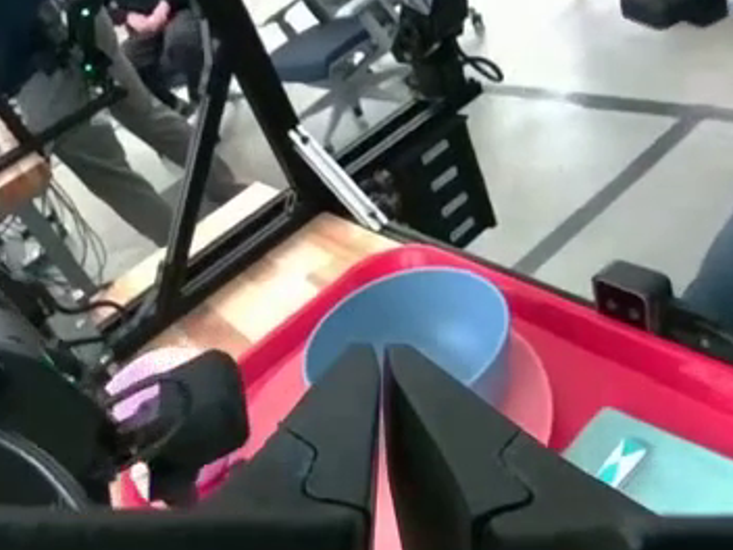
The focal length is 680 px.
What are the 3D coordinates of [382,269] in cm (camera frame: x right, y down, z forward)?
(1.4, -0.5, 67.3)

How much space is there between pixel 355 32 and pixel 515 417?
2.44 m

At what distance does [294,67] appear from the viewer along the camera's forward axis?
2655 mm

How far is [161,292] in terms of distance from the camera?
753 millimetres

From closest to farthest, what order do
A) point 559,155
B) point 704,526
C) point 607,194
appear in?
point 704,526 < point 607,194 < point 559,155

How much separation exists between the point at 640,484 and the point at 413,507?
369 millimetres

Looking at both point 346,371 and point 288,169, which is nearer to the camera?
point 346,371

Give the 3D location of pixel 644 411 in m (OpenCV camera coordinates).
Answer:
(0.179, 0.088, 0.449)

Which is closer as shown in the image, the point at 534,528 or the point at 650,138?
the point at 534,528

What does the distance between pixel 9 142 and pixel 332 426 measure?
1.95 m

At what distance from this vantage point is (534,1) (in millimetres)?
3382

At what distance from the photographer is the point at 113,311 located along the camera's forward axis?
792 millimetres

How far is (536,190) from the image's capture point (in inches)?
85.02

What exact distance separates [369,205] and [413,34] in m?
0.23

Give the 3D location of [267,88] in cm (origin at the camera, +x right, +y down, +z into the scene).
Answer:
(-10.9, -20.4, 72.9)

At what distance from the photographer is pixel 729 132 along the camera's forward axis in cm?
200.8

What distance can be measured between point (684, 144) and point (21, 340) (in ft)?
7.00

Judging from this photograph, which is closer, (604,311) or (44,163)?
(604,311)

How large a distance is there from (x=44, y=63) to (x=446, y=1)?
1.29m

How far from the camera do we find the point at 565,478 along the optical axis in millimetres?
66

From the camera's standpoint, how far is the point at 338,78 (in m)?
2.69

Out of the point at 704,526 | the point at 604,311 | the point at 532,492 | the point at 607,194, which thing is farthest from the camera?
the point at 607,194

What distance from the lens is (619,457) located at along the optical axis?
419 mm
